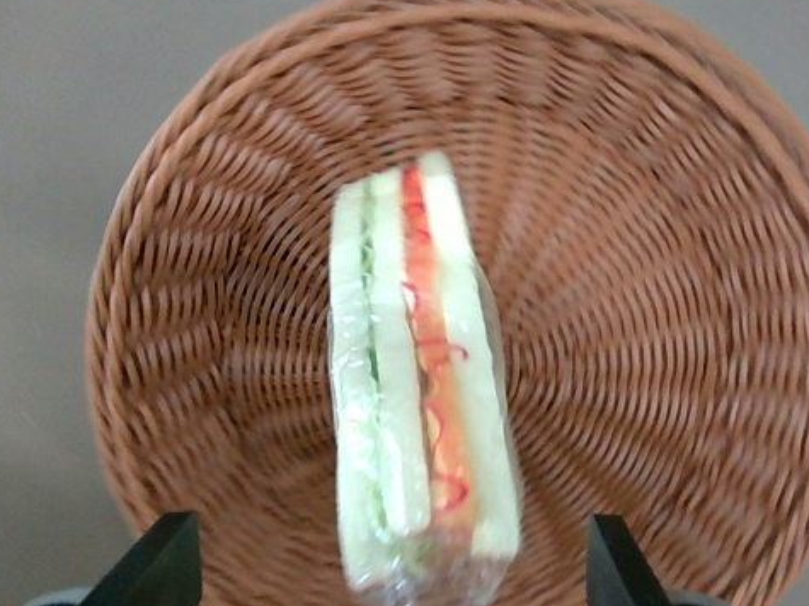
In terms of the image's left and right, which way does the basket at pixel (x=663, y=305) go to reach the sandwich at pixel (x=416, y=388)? left
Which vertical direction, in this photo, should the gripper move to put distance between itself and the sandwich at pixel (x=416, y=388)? down
